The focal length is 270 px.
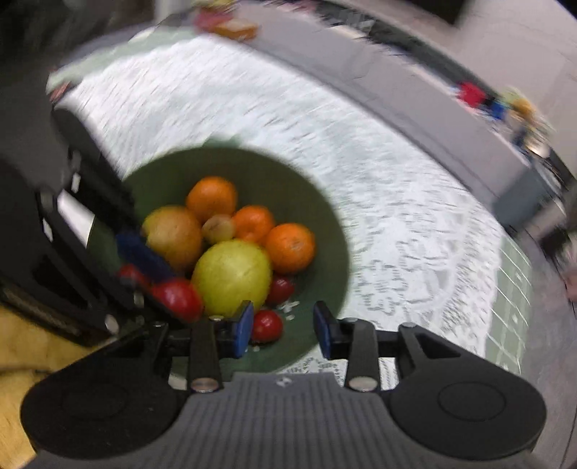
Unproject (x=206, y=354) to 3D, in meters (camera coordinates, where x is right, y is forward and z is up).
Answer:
(-0.023, 0.073, -0.033)

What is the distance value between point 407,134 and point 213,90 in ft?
4.239

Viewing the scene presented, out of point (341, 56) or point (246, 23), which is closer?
point (341, 56)

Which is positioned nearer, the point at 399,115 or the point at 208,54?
the point at 208,54

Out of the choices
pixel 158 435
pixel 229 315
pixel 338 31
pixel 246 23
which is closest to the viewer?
pixel 158 435

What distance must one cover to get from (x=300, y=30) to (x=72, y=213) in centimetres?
191.2

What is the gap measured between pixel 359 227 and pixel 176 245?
8.62 inches

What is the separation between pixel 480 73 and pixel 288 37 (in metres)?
1.347

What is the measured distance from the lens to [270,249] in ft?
0.742

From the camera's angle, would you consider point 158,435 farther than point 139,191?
No

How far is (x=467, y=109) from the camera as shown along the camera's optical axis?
1.138 meters

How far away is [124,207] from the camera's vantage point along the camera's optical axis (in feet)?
0.447

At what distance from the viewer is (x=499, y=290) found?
1.082 ft

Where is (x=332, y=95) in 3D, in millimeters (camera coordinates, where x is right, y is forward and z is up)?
(102, 507, 312)

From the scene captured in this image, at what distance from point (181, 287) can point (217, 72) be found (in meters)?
0.501

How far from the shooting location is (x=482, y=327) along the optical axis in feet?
0.944

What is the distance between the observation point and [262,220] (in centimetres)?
24.7

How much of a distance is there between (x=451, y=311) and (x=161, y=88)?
23.41 inches

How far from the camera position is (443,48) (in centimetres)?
115.3

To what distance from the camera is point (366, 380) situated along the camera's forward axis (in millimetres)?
58

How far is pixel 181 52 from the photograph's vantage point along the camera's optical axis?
1.685 ft

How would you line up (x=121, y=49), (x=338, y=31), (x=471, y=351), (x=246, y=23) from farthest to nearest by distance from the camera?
1. (x=246, y=23)
2. (x=338, y=31)
3. (x=121, y=49)
4. (x=471, y=351)

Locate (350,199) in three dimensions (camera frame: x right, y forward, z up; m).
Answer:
(0.087, 0.347, 0.057)
